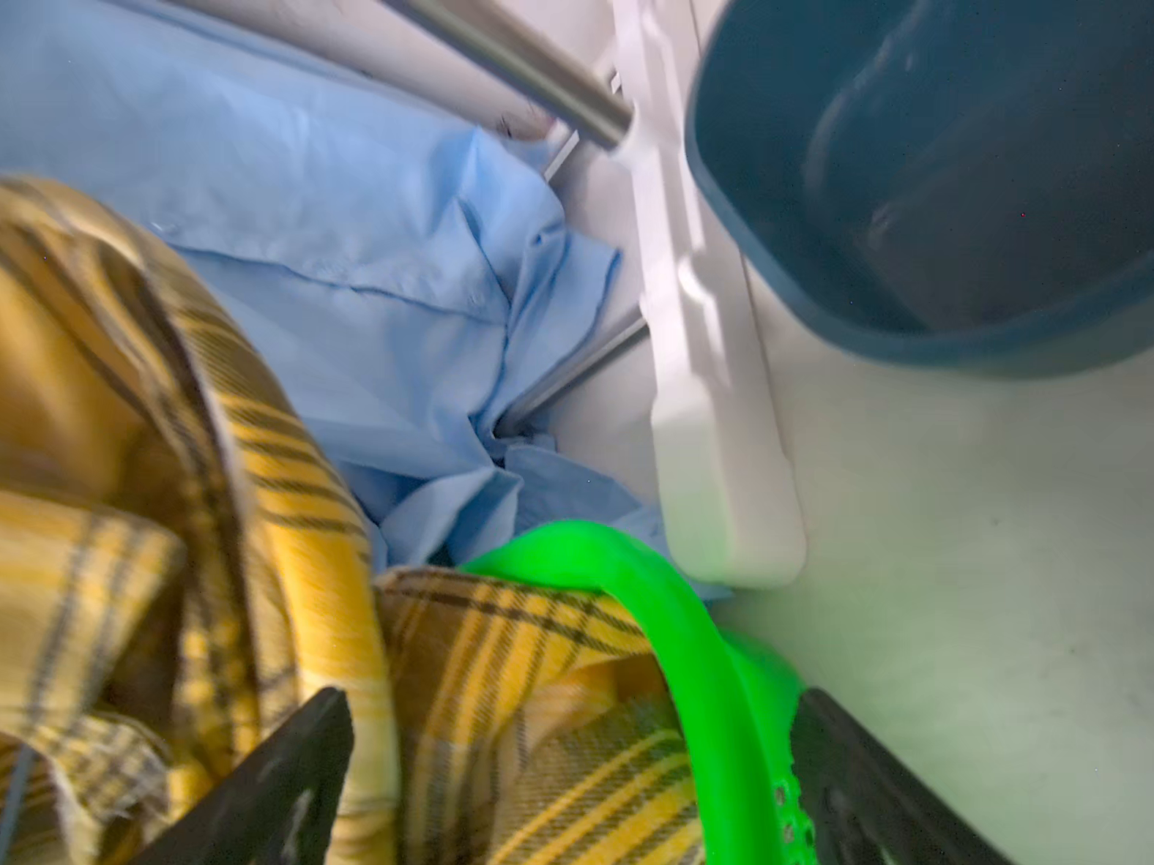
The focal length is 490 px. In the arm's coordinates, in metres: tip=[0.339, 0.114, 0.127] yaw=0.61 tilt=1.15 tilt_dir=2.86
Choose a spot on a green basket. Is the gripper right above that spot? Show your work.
Green basket: pixel (733, 684)
Spot straight below the gripper: (867, 679)
Offset right in the picture ≈ 0.016 m (as if seen from straight overhead; perspective puts the point's pixel left of the landing spot)
Offset up in the picture ≈ 0.005 m
Picture right, in the arm's axes = (cos(yaw), sin(yaw)) = (cos(0.61), sin(0.61)) = (0.820, 0.573)
Picture up, in the arm's axes = (-sin(yaw), cos(yaw)) = (-0.573, 0.820)
Move = offset right × picture right + offset up × picture up = 0.016 × (0.820, 0.573) + 0.005 × (-0.573, 0.820) = (0.010, 0.013) m
New position = tip + move = (0.339, 0.114) + (0.010, 0.013) = (0.349, 0.127) m
Distance to move = √(0.010² + 0.013²) = 0.016 m
Lined up (within 0.02 m)? 0.016 < 0.02, so yes
